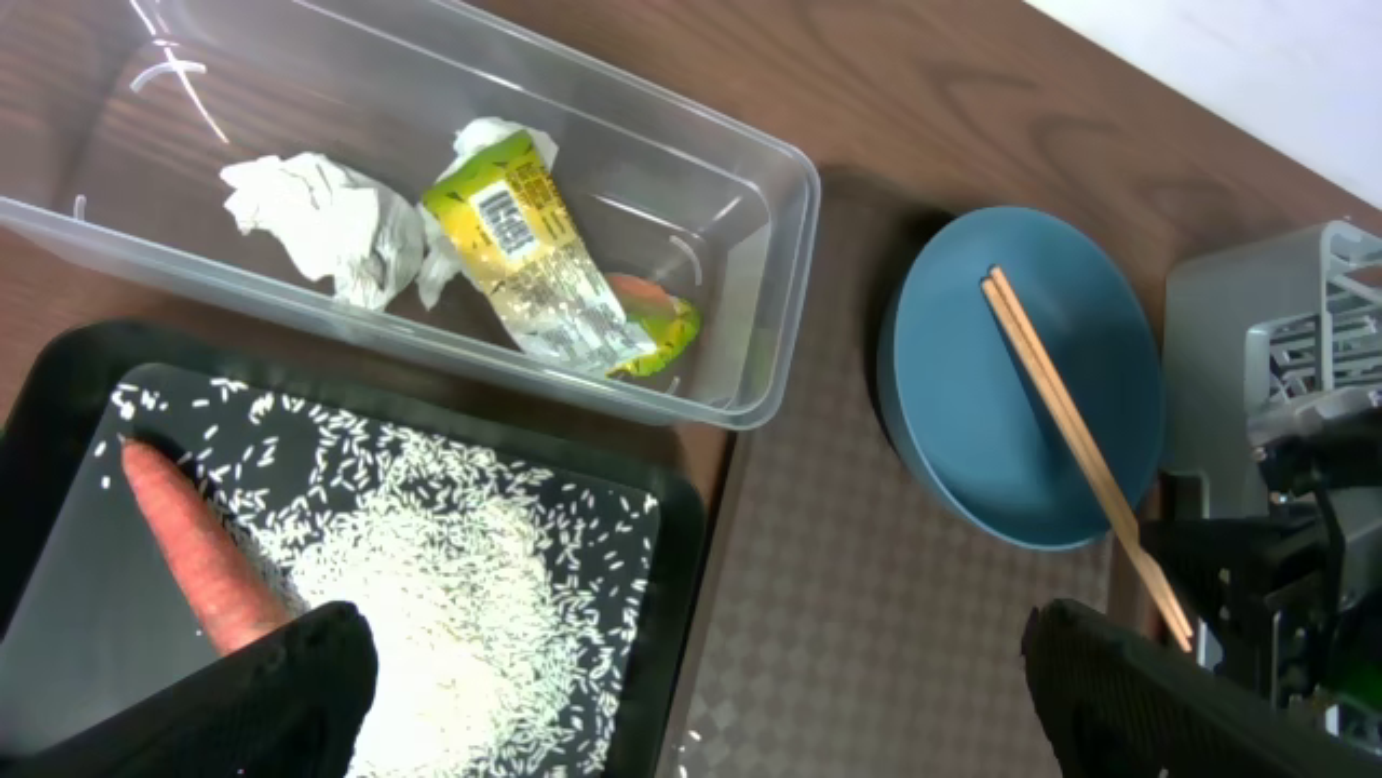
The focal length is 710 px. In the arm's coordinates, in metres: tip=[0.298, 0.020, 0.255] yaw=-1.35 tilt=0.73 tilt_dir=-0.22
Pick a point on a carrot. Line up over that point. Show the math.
Carrot: pixel (197, 550)
Going straight down, the gripper lands at: (498, 556)
Offset right in the image ≈ -0.121 m
Offset up in the image ≈ 0.004 m
Image right, in the arm's axes = (cos(yaw), sin(yaw)) = (cos(-1.35), sin(-1.35)) = (0.219, -0.976)
Image up, in the arm's axes = (-sin(yaw), cos(yaw)) = (0.976, 0.219)
Move = offset right × image right + offset up × image up = -0.121 × (0.219, -0.976) + 0.004 × (0.976, 0.219) = (-0.023, 0.119) m
New position = tip + move = (0.298, 0.020) + (-0.023, 0.119) = (0.275, 0.139) m
Length of the move = √((-0.023)² + 0.119²) = 0.121 m
Already lined up (within 0.02 m)? 0.121 ≥ 0.02, so no
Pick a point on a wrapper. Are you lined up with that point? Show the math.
Wrapper: pixel (530, 249)
Going straight down, the gripper lands at: (498, 556)
Offset right in the image ≈ 0.001 m
Offset up in the image ≈ 0.136 m
Image right, in the arm's axes = (cos(yaw), sin(yaw)) = (cos(-1.35), sin(-1.35)) = (0.219, -0.976)
Image up, in the arm's axes = (-sin(yaw), cos(yaw)) = (0.976, 0.219)
Move = offset right × image right + offset up × image up = 0.001 × (0.219, -0.976) + 0.136 × (0.976, 0.219) = (0.133, 0.029) m
New position = tip + move = (0.298, 0.020) + (0.133, 0.029) = (0.431, 0.049) m
Length of the move = √(0.133² + 0.029²) = 0.136 m
Lined up (within 0.02 m)? 0.136 ≥ 0.02, so no
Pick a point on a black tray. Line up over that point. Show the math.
Black tray: pixel (65, 543)
Going straight down, the gripper lands at: (498, 556)
Offset right in the image ≈ -0.171 m
Offset up in the image ≈ 0.006 m
Image right, in the arm's axes = (cos(yaw), sin(yaw)) = (cos(-1.35), sin(-1.35)) = (0.219, -0.976)
Image up, in the arm's axes = (-sin(yaw), cos(yaw)) = (0.976, 0.219)
Move = offset right × image right + offset up × image up = -0.171 × (0.219, -0.976) + 0.006 × (0.976, 0.219) = (-0.032, 0.168) m
New position = tip + move = (0.298, 0.020) + (-0.032, 0.168) = (0.266, 0.188) m
Length of the move = √((-0.032)² + 0.168²) = 0.171 m
Already lined up (within 0.02 m)? 0.171 ≥ 0.02, so no
